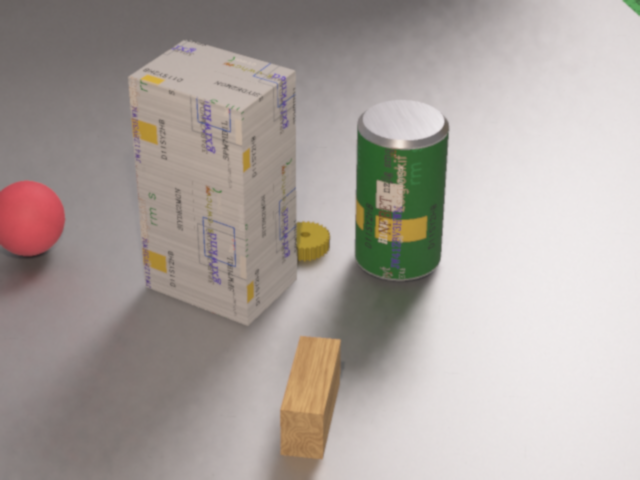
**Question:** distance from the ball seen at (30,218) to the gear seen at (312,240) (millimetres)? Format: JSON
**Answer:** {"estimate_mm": 212}

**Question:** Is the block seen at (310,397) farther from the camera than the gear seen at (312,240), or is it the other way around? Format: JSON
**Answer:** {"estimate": "gear"}

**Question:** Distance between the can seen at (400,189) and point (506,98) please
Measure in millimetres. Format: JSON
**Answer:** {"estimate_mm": 320}

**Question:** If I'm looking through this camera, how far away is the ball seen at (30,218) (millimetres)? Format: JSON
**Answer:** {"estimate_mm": 1060}

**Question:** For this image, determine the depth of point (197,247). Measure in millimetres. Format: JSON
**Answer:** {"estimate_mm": 1010}

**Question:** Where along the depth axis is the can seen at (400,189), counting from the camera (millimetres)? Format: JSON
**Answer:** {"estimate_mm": 1018}

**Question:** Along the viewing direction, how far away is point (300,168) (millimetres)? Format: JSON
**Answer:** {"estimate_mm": 1202}

